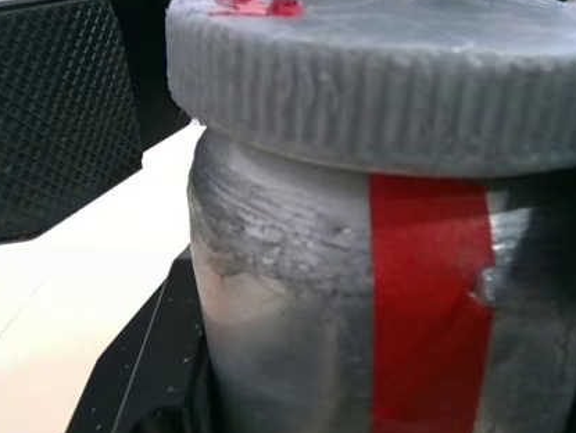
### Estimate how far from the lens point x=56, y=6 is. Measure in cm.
Around 6.3 centimetres.

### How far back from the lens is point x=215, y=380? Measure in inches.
2.6 inches or so.

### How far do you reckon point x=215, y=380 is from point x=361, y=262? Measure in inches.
~1.0 inches

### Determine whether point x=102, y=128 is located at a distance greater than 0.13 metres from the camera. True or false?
false

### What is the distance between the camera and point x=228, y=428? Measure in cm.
I'd estimate 6.6 centimetres.

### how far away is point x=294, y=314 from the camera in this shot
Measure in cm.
Roughly 5.5 centimetres.

